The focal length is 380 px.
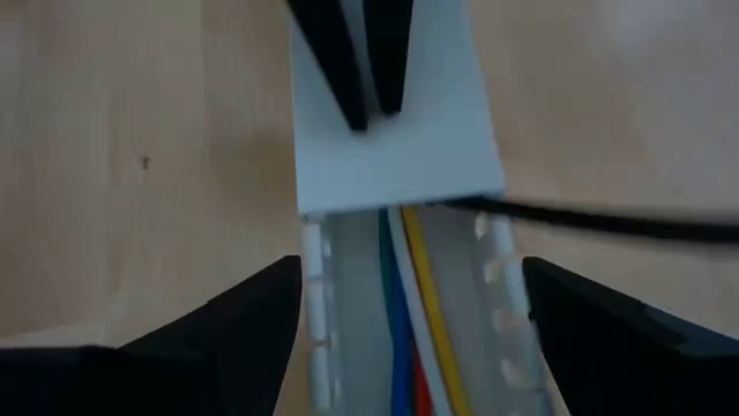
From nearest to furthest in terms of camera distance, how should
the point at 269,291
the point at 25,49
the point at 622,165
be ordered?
1. the point at 269,291
2. the point at 622,165
3. the point at 25,49

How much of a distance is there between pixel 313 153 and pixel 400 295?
0.059 meters

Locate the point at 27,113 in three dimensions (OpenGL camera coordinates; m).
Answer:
(-0.156, 0.043, -0.168)

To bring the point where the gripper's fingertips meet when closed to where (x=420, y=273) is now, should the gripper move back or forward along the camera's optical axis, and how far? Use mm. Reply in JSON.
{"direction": "forward", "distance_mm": 23}

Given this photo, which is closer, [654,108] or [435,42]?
[435,42]

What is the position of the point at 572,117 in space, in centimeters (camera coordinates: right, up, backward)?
(7.8, 3.6, -14.7)

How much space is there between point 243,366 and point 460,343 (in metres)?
0.077

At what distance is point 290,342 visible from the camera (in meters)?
0.098

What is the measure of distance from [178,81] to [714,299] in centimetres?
22.1

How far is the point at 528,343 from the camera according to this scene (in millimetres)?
113

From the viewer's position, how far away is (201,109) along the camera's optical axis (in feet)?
0.529

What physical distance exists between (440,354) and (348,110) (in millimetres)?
83

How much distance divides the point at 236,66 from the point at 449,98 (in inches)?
4.32

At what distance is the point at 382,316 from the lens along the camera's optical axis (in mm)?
130

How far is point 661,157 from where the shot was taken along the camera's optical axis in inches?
5.50

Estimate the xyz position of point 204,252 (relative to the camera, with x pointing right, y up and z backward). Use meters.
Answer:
(-0.064, -0.016, -0.142)

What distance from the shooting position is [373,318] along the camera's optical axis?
0.425 ft

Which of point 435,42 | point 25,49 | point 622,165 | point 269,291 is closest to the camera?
point 269,291

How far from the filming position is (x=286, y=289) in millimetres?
93

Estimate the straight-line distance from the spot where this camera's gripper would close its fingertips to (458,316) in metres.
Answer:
0.031

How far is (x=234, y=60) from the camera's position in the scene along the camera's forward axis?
16.8cm

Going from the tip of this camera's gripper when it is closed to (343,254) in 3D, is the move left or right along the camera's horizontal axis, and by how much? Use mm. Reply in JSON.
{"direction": "left", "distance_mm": 21}

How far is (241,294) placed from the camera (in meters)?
0.079

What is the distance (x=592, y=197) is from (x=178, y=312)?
15.7 centimetres

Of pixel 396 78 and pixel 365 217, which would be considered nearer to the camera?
pixel 396 78

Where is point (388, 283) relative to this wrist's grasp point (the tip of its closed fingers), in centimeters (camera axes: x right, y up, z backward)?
(-0.5, -0.7, -2.4)
